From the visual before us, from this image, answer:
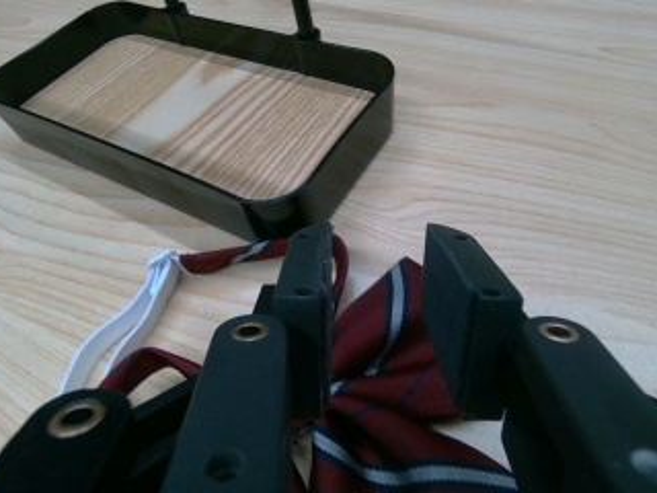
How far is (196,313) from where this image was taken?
16.9 centimetres

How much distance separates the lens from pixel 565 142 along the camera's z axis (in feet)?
0.63

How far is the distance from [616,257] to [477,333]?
0.381 feet

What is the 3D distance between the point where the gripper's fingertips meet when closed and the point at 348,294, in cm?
5.4

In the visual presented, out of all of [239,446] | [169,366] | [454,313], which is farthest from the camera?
[169,366]

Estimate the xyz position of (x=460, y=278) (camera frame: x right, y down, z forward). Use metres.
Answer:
(0.023, 0.006, 0.078)

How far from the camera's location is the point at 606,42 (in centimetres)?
23.0

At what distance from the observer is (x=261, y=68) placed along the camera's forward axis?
0.791ft

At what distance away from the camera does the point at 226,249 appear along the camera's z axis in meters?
0.17

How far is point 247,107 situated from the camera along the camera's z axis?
224mm

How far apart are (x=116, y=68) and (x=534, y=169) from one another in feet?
0.77

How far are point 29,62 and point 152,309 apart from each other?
18.1 cm

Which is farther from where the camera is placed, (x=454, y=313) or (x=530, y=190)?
(x=530, y=190)

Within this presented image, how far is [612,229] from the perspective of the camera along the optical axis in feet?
0.54

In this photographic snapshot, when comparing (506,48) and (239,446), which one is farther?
(506,48)

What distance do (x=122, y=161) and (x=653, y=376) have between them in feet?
0.69

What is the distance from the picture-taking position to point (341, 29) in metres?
0.27

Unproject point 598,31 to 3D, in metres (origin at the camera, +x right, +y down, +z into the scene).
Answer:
(0.147, -0.117, 0.237)

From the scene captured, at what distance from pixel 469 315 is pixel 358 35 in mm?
236

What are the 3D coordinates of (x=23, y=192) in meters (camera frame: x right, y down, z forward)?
(-0.151, -0.027, 0.225)

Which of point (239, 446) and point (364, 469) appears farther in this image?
point (364, 469)

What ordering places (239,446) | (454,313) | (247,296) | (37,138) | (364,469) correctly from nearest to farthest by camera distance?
(239,446), (454,313), (364,469), (247,296), (37,138)

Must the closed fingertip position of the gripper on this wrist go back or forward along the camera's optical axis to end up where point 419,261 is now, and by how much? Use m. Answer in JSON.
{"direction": "forward", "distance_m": 0.056}

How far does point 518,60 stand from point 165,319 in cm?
21.4

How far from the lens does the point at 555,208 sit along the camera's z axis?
174mm

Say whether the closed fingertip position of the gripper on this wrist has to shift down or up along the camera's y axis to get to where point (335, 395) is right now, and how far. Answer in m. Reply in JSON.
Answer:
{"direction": "down", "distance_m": 0.037}

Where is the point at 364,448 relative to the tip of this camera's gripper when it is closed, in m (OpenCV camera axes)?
(-0.002, 0.051, 0.014)
